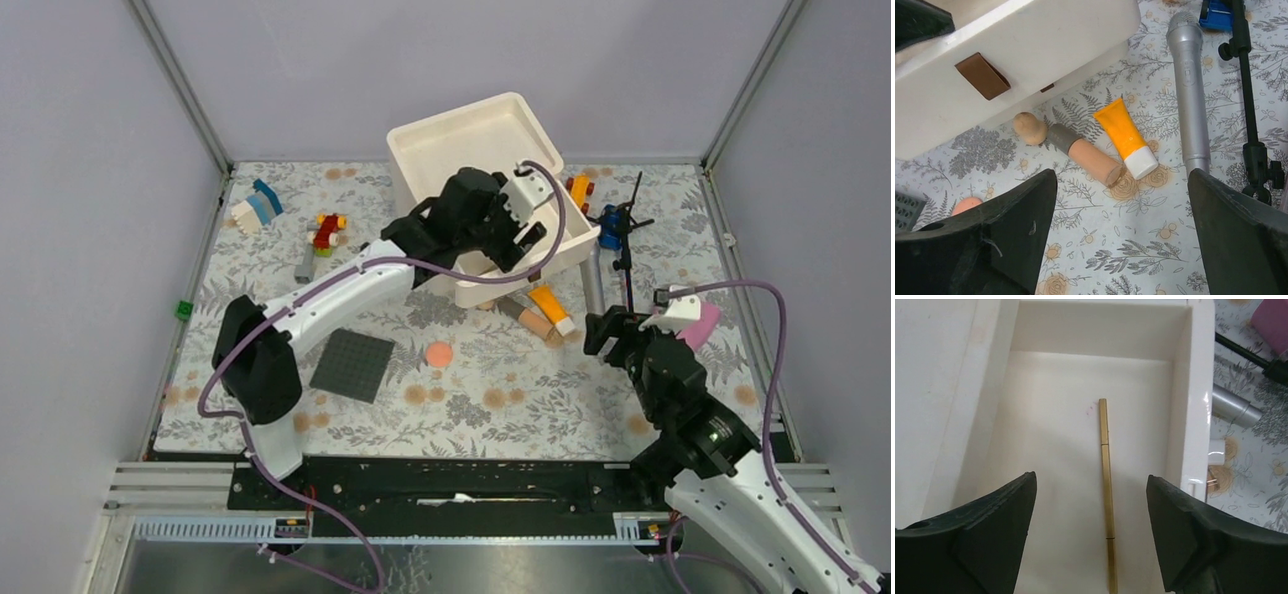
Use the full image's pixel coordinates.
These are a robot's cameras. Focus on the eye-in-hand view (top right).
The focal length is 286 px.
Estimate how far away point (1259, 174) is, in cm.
27.2
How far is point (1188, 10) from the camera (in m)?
0.44
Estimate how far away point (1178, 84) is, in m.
0.36
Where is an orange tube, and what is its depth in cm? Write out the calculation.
Pixel: (1123, 133)
Edge pixels: (1115, 147), (1139, 132)
Size in the image = sqrt((1139 - 1115)^2 + (147 - 132)^2) = 28 px
Actual size: about 3.5 cm
Depth = focal length * actual size / size in the image = 286 * 3.5 / 28 = 35.8 cm
